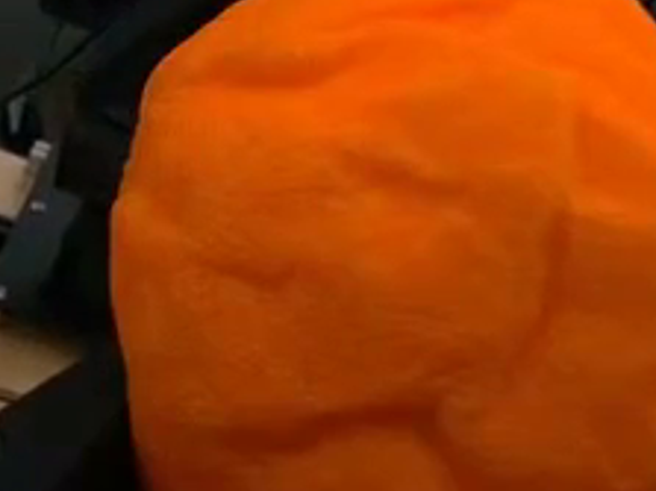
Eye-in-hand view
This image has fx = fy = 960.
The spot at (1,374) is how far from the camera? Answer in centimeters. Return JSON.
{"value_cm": 57}
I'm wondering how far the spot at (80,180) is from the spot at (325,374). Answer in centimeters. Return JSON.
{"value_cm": 51}
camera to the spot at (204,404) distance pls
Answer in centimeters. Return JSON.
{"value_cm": 8}
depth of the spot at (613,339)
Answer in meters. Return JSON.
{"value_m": 0.07}
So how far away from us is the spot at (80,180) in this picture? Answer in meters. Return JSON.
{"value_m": 0.56}
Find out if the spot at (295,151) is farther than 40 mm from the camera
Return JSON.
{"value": true}
